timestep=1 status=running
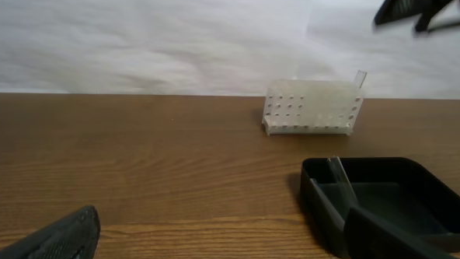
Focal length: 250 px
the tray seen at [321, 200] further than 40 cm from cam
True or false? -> False.
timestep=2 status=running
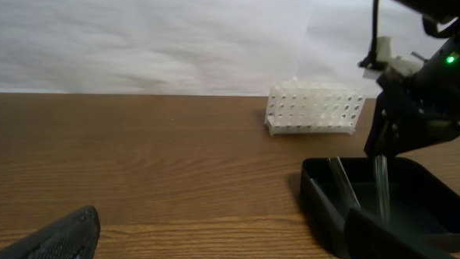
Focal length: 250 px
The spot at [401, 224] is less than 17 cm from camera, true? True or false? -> False.
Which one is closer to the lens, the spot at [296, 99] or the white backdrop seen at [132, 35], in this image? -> The spot at [296, 99].
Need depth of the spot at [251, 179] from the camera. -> 37.8 cm.
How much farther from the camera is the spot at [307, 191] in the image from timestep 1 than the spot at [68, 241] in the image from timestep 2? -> 25.4 cm.
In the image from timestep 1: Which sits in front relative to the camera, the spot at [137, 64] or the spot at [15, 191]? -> The spot at [15, 191].
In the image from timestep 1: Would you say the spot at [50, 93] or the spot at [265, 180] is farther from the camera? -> The spot at [50, 93].
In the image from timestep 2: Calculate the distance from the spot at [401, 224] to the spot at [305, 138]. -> 20.9 cm.
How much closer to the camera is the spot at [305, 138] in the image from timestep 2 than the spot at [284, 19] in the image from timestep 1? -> 7.8 cm.
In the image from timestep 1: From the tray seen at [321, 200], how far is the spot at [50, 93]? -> 61.9 cm.
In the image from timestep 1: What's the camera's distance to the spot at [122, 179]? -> 35.2 cm.
